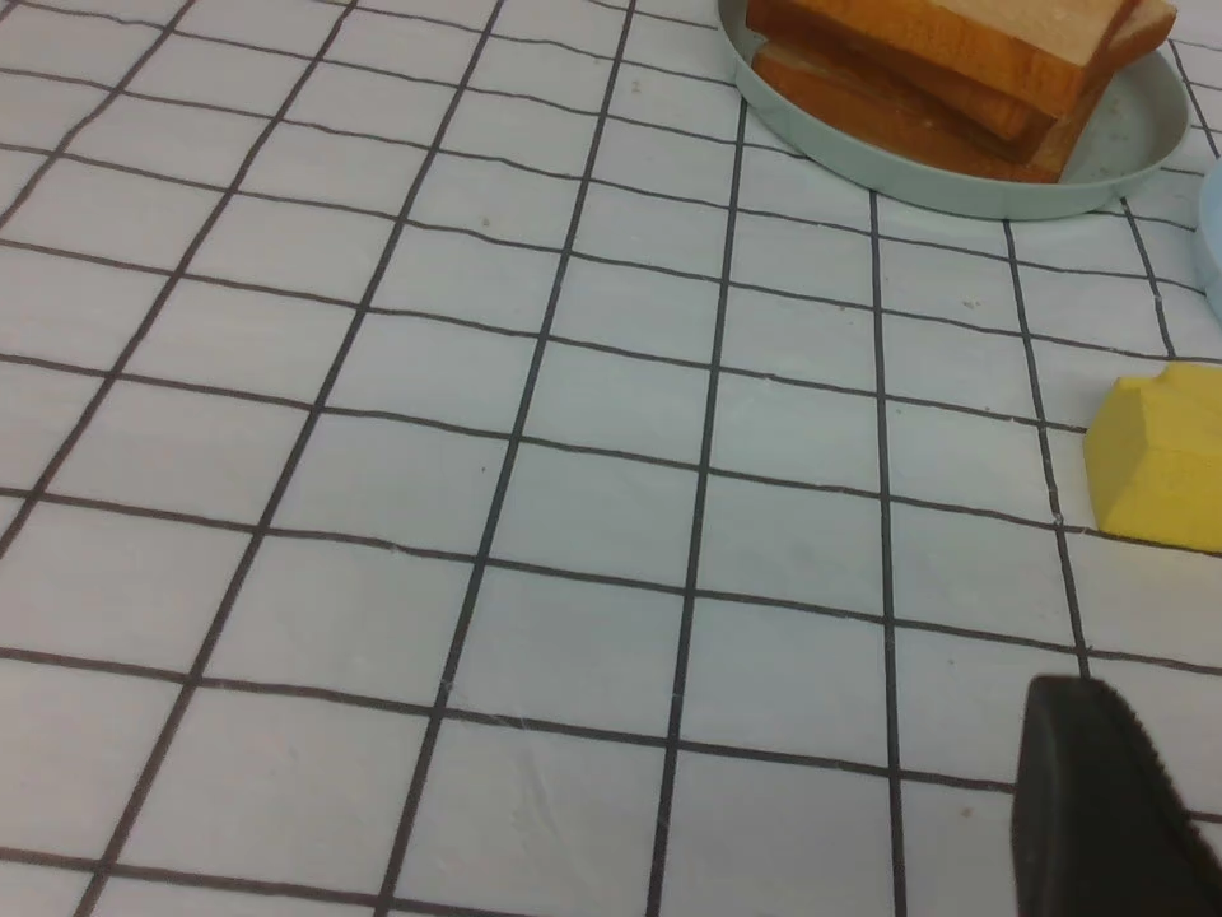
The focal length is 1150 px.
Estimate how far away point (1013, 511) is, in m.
0.327
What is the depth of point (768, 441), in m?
0.328
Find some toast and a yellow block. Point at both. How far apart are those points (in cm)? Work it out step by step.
Toast: pixel (1022, 46), depth ≈ 39.5 cm
Yellow block: pixel (1180, 450), depth ≈ 29.9 cm
Difference in the image plane ≈ 14.1 cm
Depth difference = 39.5 - 29.9 = 9.6 cm
Straight-line distance = √(difference in the image plane² + depth difference²) = √(14.1² + 9.6²) = 17.1 cm
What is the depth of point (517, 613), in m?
0.267
